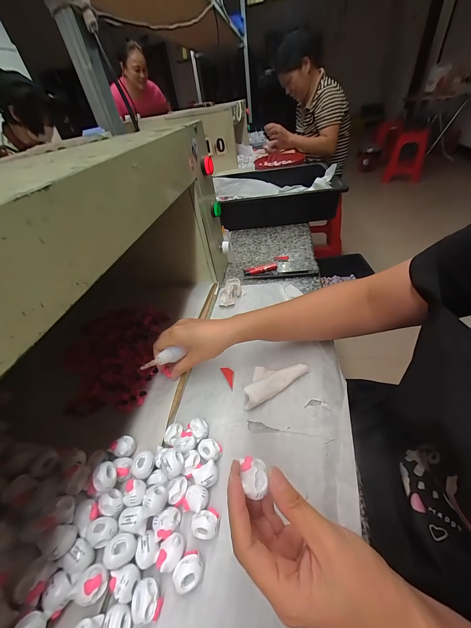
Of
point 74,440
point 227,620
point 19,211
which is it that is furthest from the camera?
point 74,440

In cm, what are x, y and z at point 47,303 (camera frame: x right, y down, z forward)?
(-11.6, -0.7, 15.0)

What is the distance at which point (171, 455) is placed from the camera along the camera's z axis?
0.834 feet

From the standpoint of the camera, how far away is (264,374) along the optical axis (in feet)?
1.10

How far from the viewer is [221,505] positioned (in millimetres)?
247

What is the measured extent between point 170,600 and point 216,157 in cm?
149.1

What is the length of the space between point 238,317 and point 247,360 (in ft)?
0.25

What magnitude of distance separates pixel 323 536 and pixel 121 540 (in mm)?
175

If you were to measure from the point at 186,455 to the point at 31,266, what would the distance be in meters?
0.23

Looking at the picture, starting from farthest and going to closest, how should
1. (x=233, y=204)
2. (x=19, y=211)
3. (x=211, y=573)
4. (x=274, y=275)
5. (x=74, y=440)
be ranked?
(x=233, y=204) → (x=274, y=275) → (x=74, y=440) → (x=211, y=573) → (x=19, y=211)

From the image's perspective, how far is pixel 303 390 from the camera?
327 millimetres

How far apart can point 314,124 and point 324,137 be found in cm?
26.8

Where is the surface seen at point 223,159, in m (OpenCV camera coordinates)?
(-0.062, -0.815, 1.289)

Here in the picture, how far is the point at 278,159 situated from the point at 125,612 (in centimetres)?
179.1

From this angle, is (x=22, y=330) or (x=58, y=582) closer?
(x=22, y=330)

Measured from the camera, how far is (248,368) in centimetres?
36.3

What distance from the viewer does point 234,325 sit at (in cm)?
32.0

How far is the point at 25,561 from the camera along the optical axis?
20.6cm

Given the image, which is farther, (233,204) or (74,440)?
(233,204)

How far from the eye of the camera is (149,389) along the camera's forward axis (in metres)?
0.35

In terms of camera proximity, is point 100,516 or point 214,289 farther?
point 214,289

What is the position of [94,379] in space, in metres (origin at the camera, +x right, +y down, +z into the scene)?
(-0.211, 0.098, 0.365)

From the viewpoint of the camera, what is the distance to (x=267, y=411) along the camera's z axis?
1.017 feet
